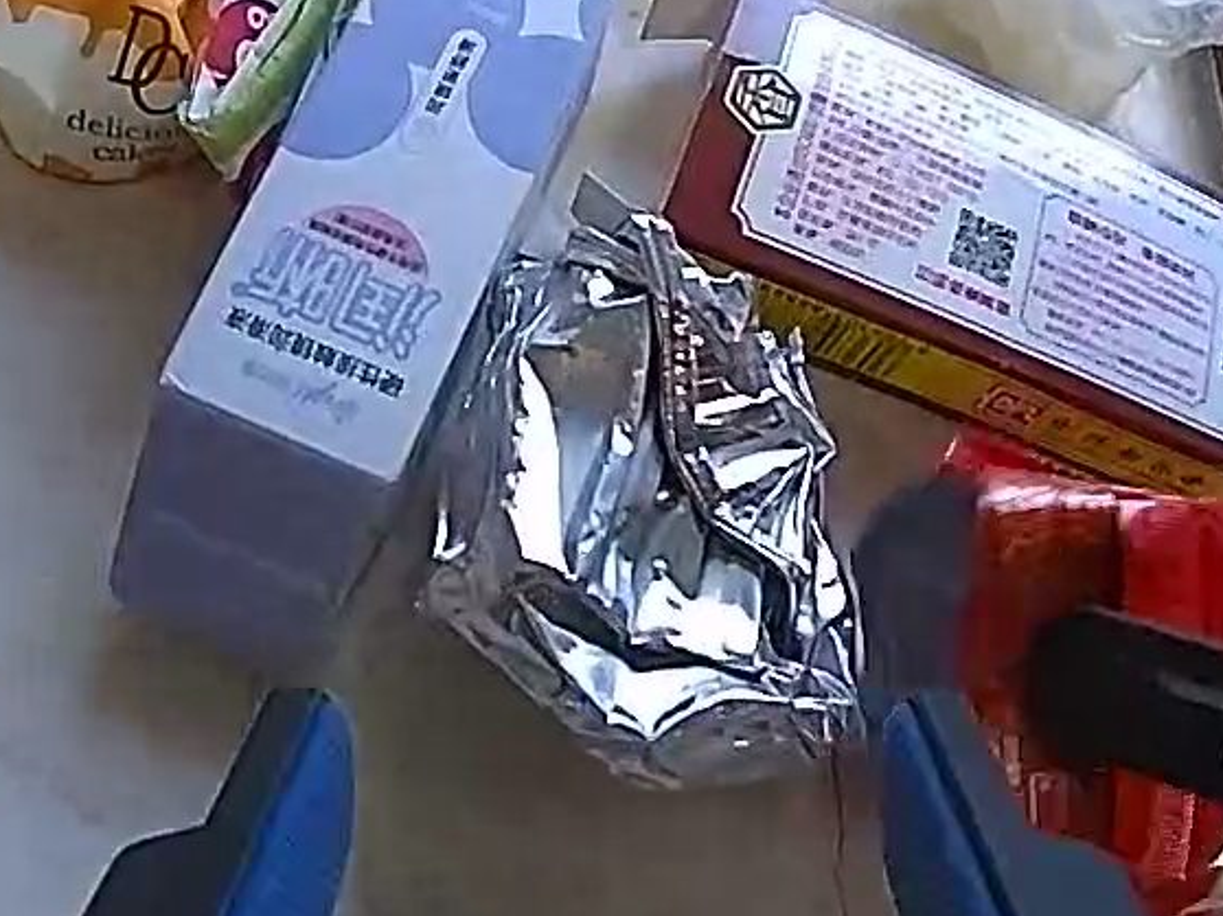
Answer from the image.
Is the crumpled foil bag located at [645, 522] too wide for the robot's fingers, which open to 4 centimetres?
yep

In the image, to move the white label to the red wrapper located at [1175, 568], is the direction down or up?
down

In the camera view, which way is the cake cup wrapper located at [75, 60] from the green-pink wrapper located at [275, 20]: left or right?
left

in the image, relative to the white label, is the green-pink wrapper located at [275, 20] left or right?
left

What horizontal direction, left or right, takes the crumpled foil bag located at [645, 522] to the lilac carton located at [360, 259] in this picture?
left

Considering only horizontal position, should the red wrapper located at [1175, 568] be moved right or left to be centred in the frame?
left

